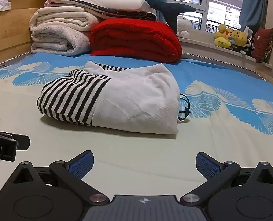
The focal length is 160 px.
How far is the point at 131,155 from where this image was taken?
27.1 cm

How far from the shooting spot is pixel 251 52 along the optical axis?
3.976 ft

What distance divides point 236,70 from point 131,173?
3.898ft

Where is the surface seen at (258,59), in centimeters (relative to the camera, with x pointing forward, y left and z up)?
(113.5, -118.2, 51.6)

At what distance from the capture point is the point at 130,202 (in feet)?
0.18

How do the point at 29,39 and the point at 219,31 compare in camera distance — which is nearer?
the point at 29,39

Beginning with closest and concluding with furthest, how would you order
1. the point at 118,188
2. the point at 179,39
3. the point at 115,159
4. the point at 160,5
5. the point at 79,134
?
the point at 118,188 → the point at 115,159 → the point at 79,134 → the point at 160,5 → the point at 179,39

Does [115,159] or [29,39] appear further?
[29,39]

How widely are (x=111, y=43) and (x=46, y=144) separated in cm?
82.8

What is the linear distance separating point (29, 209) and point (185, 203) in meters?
0.06

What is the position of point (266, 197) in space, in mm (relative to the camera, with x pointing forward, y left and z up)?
(41, -55, -37)

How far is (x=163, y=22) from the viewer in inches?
40.48

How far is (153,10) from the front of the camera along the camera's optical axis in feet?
3.20

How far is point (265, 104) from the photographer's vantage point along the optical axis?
0.54 m

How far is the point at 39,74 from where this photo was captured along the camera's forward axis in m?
0.64

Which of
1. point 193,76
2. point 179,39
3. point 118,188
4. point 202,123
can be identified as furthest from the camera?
point 179,39

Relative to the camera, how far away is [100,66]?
0.49 metres

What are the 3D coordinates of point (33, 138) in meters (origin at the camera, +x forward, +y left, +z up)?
(0.279, 0.218, -0.056)

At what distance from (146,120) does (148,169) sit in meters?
0.10

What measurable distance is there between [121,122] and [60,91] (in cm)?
15.1

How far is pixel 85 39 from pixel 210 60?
981 mm

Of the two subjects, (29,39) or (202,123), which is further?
(29,39)

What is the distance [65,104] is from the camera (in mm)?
305
